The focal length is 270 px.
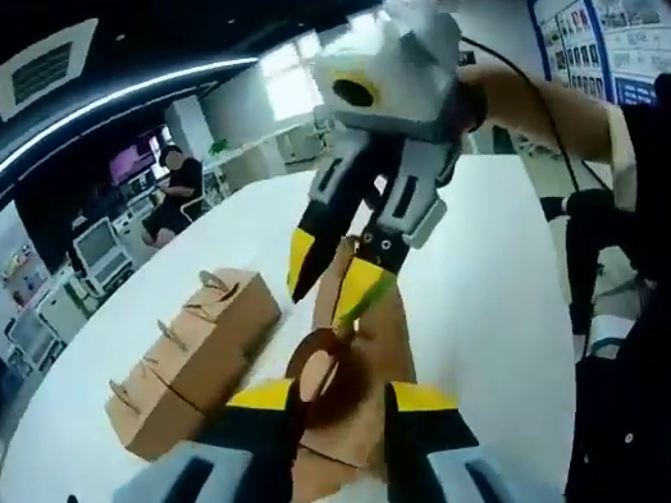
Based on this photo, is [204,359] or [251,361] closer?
[204,359]

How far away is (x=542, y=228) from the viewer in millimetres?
368

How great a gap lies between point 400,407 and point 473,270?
31.7 centimetres

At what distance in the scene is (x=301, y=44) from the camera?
3.76m

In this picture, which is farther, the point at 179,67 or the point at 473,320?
the point at 179,67

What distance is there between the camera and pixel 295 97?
14.656ft

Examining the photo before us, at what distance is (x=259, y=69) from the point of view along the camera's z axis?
4275mm

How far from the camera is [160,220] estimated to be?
2092 millimetres

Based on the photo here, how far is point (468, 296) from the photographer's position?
31.6 cm

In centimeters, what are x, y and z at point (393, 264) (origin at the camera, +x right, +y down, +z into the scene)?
(3.2, 0.7, 14.6)

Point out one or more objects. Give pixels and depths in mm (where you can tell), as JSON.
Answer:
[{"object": "dark sleeve", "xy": [661, 315]}, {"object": "white table", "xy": [482, 289], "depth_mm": 316}, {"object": "brown paper box", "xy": [373, 353]}]

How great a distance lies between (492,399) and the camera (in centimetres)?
19.8

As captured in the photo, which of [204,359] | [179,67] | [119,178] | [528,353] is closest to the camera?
[528,353]

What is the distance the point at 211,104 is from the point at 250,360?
20.889 feet

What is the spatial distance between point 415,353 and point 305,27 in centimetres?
507.6

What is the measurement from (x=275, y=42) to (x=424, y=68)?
539.9 centimetres

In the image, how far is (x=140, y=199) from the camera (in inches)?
99.36

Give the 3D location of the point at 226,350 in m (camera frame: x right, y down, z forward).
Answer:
(-0.134, 0.120, 0.296)
